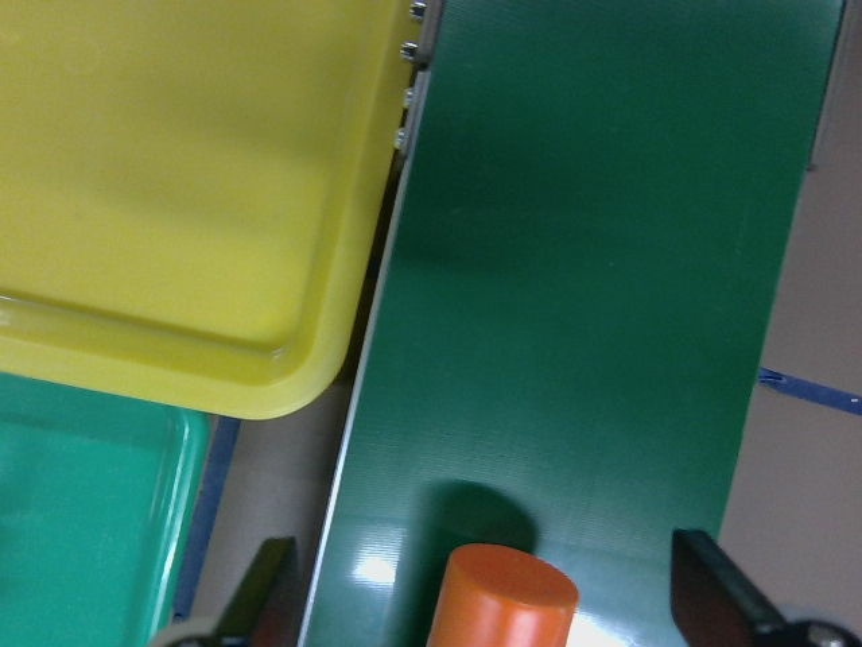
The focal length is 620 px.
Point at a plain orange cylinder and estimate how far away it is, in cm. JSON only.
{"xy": [504, 599], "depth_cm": 20.0}
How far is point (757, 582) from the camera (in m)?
0.32
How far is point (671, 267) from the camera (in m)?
0.23
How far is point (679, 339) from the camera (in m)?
0.24
